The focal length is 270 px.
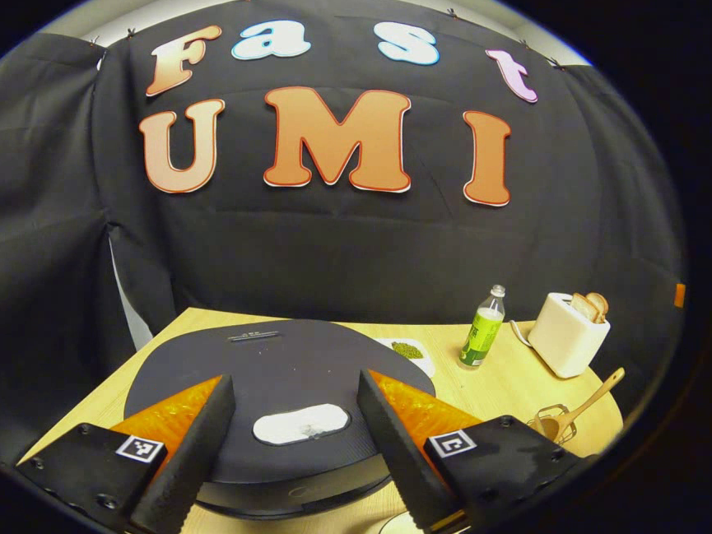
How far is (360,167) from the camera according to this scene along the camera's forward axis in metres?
0.591

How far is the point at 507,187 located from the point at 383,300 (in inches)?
20.40

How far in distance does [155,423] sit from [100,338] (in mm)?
984

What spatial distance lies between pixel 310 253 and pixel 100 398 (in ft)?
2.054

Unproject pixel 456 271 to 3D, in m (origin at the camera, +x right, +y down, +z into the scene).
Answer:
(0.286, 0.012, 0.707)

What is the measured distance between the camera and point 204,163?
0.567 meters

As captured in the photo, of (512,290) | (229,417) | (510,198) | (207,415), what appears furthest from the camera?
(512,290)

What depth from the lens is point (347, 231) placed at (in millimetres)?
653

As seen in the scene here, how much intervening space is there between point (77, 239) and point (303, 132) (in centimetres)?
78.3

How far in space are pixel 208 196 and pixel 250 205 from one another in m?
0.131

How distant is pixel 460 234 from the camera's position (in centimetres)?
67.0

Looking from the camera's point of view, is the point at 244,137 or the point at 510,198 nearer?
the point at 244,137

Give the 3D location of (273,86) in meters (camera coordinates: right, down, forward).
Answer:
(-0.169, -0.522, 0.496)

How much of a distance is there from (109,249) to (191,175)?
0.473 meters

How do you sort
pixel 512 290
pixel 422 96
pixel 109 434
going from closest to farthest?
pixel 109 434 < pixel 422 96 < pixel 512 290

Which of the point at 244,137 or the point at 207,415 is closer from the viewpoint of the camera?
the point at 207,415

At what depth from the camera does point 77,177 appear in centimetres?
43.2

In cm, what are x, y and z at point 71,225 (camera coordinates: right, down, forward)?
(-84.0, -15.6, 43.0)

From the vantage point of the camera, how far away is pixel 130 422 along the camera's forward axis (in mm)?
58

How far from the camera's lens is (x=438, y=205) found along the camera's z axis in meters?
0.640

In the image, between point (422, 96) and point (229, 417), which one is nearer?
point (229, 417)

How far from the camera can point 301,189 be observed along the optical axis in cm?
60.7

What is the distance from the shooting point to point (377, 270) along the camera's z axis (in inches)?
27.41
